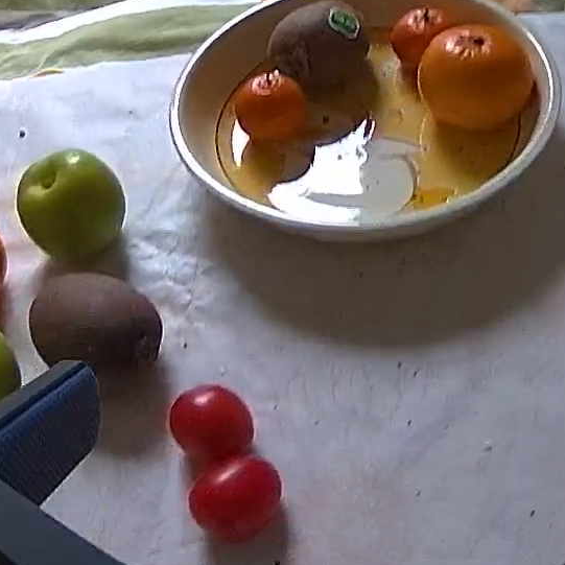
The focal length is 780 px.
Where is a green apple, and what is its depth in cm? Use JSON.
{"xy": [71, 205], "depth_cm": 34.8}
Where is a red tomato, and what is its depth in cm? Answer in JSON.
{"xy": [239, 492], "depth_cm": 26.4}
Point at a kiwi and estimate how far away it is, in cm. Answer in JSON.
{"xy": [89, 318], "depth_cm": 30.7}
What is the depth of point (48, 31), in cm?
85.4
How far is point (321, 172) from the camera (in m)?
0.392
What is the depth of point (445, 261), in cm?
35.3
